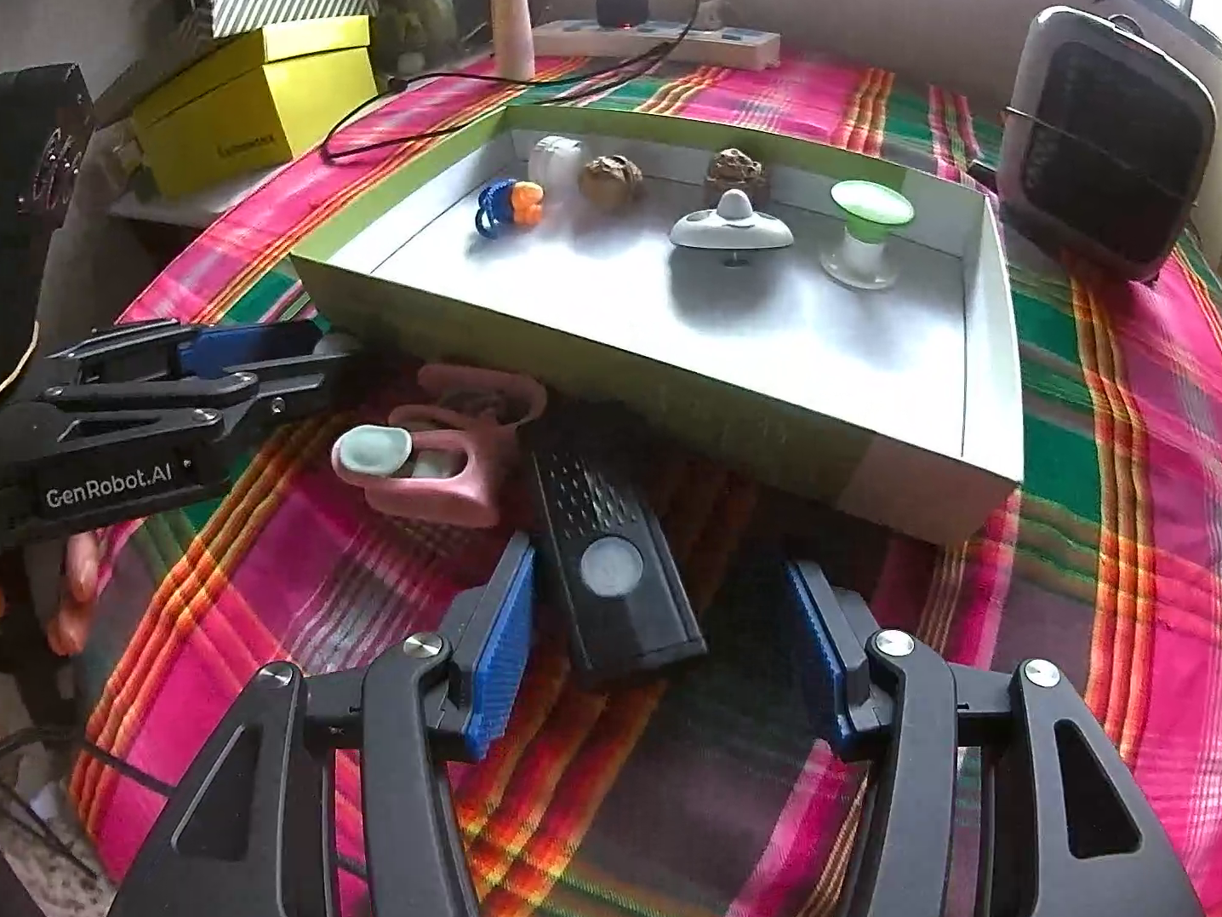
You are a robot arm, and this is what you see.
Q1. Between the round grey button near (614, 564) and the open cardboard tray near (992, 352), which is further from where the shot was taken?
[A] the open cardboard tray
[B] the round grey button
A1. [A] the open cardboard tray

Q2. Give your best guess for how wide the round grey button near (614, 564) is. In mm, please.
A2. 13 mm.

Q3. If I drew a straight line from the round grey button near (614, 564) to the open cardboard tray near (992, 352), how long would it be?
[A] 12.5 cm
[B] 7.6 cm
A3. [A] 12.5 cm

